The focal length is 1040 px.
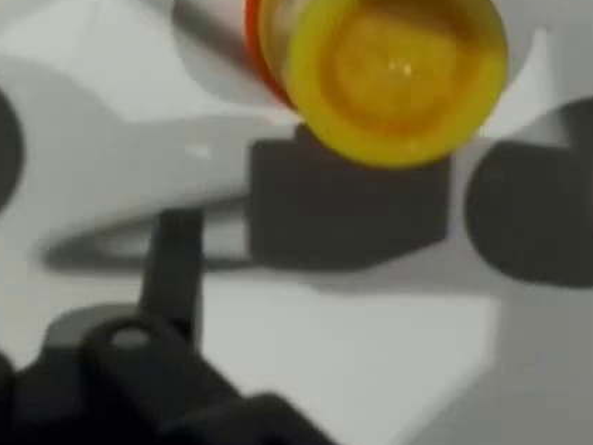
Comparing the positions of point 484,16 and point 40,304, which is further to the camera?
point 40,304

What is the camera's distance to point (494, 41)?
0.179 metres

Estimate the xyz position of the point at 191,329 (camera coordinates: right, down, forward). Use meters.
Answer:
(-0.013, 0.013, 0.132)

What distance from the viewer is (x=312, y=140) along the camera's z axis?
0.795 ft

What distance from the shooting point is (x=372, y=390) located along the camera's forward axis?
268mm

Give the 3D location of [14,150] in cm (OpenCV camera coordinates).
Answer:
(-6.6, -1.7, 23.9)

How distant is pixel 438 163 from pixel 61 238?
0.300 feet

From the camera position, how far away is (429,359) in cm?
26.5

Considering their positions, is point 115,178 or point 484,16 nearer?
point 484,16

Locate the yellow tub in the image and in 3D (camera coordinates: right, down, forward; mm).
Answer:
(386, 44), at (15, -31, 177)

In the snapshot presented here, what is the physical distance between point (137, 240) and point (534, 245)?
0.096 metres

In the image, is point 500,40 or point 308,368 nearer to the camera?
point 500,40

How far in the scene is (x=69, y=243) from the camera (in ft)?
0.813

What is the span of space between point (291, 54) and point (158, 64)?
5.9 centimetres

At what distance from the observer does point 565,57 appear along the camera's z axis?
0.238m

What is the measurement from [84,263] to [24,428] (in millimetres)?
140

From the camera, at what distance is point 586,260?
25.8cm

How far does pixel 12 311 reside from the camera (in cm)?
25.3
